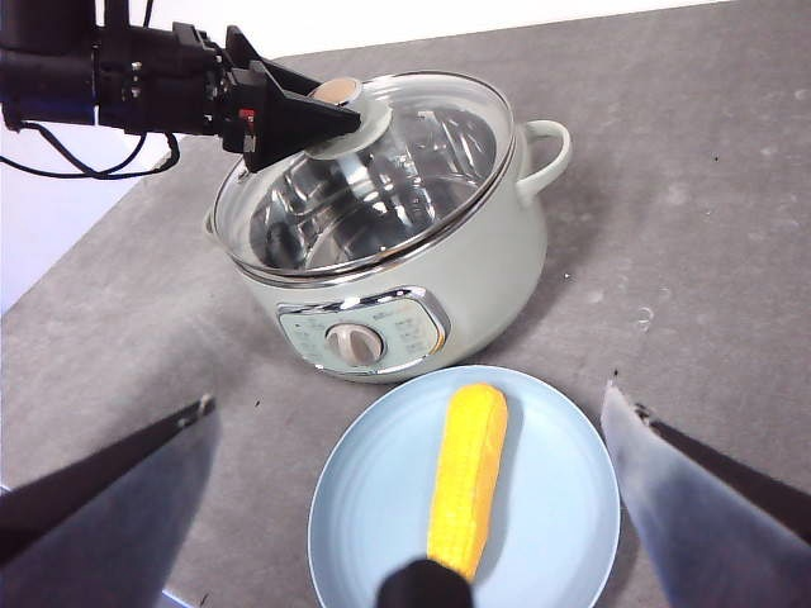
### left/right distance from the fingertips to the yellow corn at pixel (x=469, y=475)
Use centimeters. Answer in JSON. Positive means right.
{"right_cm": 3.4}

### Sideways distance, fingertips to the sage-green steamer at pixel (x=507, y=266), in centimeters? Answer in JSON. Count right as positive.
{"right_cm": 6.6}

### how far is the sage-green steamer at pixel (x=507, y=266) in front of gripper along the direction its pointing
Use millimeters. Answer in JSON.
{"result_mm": 270}

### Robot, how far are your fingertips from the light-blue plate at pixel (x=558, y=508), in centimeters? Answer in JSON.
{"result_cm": 25.6}

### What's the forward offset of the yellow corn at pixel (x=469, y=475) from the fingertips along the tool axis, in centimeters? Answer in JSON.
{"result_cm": 17.4}

